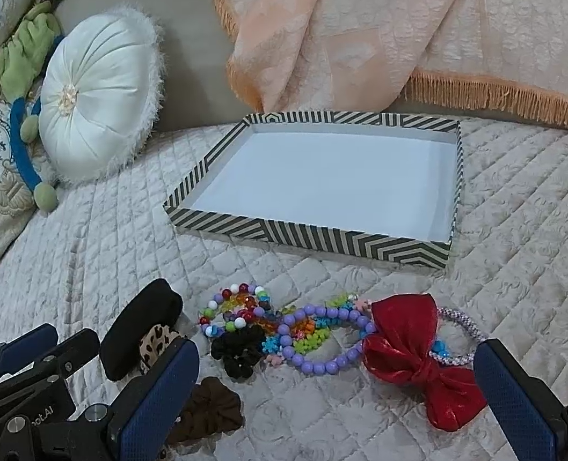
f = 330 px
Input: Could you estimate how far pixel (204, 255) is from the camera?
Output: about 36.0 cm
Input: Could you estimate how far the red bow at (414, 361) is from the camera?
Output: about 18.9 cm
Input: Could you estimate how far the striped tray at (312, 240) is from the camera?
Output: about 31.2 cm
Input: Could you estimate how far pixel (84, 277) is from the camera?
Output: about 39.6 cm
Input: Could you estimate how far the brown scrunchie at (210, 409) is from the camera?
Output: about 21.7 cm
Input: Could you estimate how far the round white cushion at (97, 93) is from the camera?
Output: about 52.3 cm
